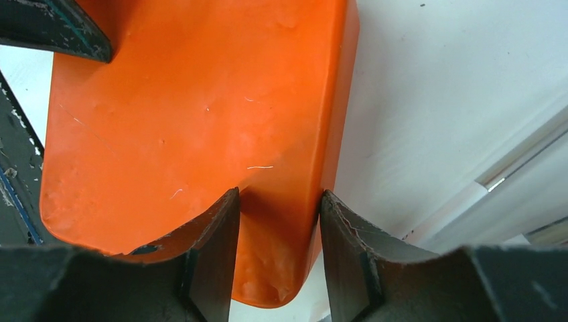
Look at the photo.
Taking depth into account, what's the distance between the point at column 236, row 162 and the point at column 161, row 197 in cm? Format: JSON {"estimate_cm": 5.1}
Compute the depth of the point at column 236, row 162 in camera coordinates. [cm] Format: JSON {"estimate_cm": 15.0}
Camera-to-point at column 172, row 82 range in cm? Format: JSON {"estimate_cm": 16.2}
